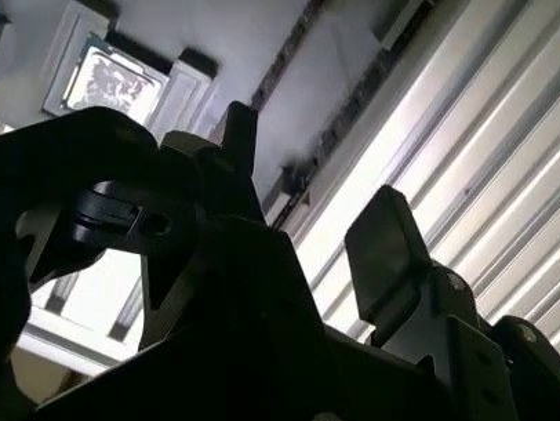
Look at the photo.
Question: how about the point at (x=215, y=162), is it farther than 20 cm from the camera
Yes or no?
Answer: No.

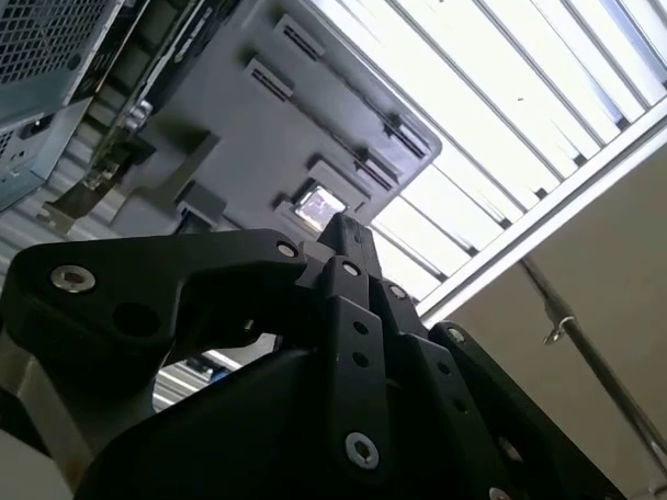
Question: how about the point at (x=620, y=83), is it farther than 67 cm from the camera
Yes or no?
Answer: No.

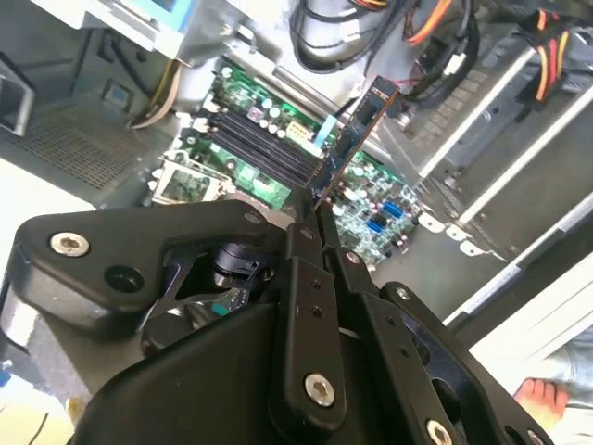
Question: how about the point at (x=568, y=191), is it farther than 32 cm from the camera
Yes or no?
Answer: No.

